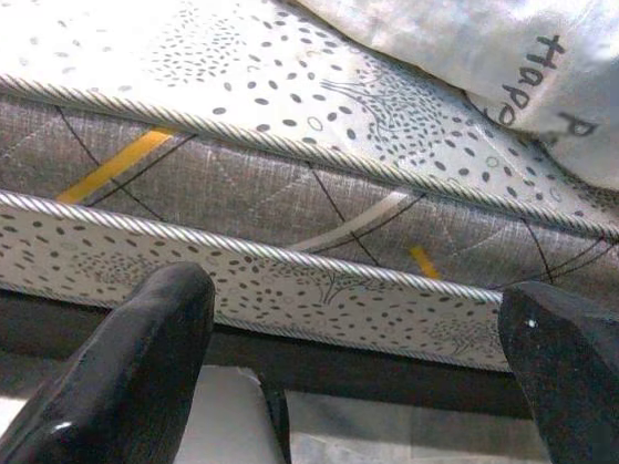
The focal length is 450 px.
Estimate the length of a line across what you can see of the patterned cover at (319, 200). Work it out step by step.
True span: about 24.0 cm
Edges: (298, 335), (346, 40)
Span in pixels = sqrt((346 - 298)^2 + (335 - 40)^2) = 299 px
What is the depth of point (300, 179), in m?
0.257
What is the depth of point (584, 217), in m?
0.299
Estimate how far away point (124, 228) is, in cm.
26.7
